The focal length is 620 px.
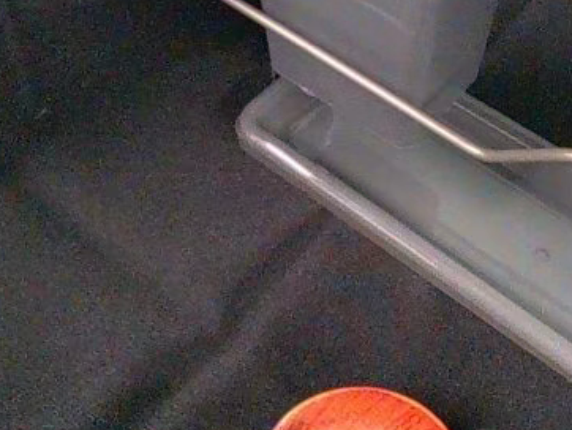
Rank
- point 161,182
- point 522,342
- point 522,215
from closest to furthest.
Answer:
1. point 522,342
2. point 522,215
3. point 161,182

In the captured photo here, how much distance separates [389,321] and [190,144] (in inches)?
4.16

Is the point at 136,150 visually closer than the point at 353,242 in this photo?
No

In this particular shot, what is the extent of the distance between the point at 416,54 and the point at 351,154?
8.0 cm

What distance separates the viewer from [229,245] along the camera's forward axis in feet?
0.76

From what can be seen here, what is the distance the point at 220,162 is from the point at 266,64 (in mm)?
51

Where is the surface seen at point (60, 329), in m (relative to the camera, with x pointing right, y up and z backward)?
(-0.080, -0.041, -0.222)

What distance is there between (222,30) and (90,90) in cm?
6.2

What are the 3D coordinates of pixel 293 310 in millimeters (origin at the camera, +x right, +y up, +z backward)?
(3, -34, -218)

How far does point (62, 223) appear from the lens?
24.0cm

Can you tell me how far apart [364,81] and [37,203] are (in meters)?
0.15

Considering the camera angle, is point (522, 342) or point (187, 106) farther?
point (187, 106)

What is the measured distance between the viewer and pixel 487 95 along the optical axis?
0.26m

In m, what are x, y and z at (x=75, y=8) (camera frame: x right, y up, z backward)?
(-0.097, 0.095, -0.290)

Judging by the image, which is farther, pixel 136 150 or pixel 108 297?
pixel 136 150

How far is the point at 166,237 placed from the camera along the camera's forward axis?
0.23 m

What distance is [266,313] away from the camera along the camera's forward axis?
8.63 inches

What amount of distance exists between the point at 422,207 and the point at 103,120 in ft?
0.44

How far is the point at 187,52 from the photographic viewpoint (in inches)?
10.73

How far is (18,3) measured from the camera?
0.29m

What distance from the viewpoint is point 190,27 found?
0.28 metres

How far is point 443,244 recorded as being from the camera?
220 mm

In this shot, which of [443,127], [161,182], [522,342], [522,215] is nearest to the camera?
[443,127]
